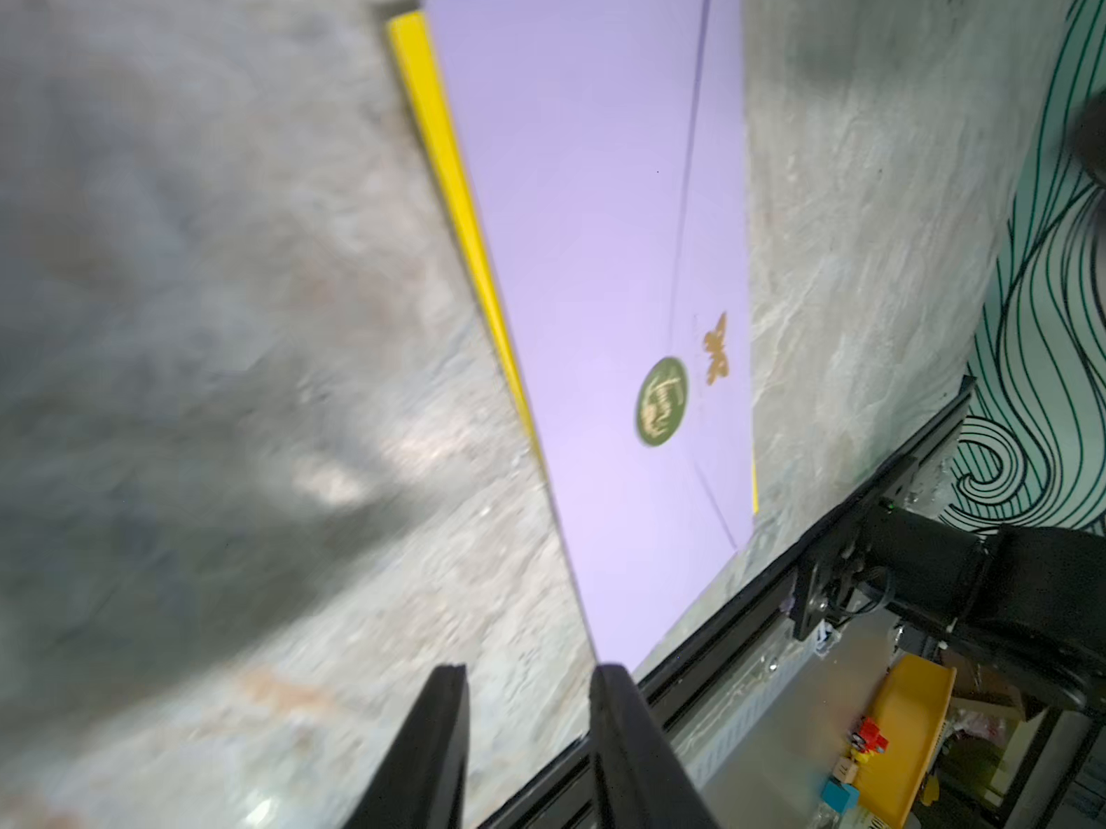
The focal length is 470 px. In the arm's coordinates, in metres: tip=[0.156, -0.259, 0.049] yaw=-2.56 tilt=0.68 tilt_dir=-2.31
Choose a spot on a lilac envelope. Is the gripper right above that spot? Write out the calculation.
Lilac envelope: pixel (590, 83)
Going straight down, the gripper lands at: (429, 574)
Error right in the picture ≈ 0.052 m
Error up in the picture ≈ 0.115 m
Picture right, in the arm's axes = (cos(yaw), sin(yaw)) = (cos(-2.56), sin(-2.56)) = (-0.836, -0.549)
Picture up, in the arm's axes = (-sin(yaw), cos(yaw)) = (0.549, -0.836)
Move = error right × picture right + error up × picture up = 0.052 × (-0.836, -0.549) + 0.115 × (0.549, -0.836) = (0.020, -0.125) m
Goal = tip + move = (0.156, -0.259) + (0.020, -0.125) = (0.176, -0.384) m
Distance to move = √(0.020² + (-0.125)²) = 0.127 m
Lined up (within 0.02 m)? 0.127 ≥ 0.02, so no
